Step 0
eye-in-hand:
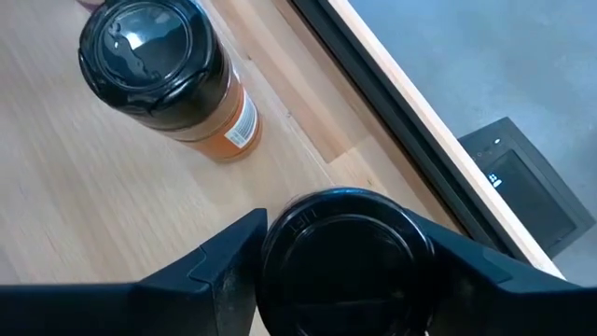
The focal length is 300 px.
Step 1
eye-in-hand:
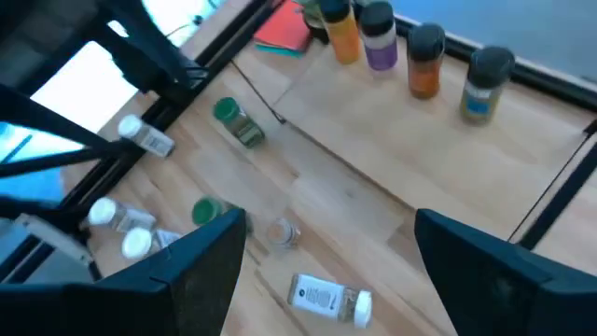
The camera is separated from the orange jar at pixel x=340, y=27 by 0.453 meters.
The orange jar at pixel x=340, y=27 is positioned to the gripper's right.
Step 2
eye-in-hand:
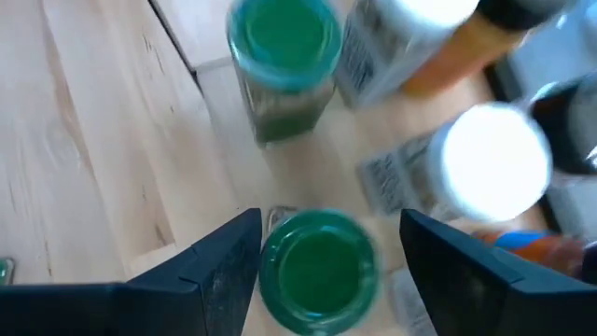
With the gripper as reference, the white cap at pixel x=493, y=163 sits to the right.
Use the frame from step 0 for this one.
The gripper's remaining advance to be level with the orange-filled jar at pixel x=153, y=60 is 0.006 meters.
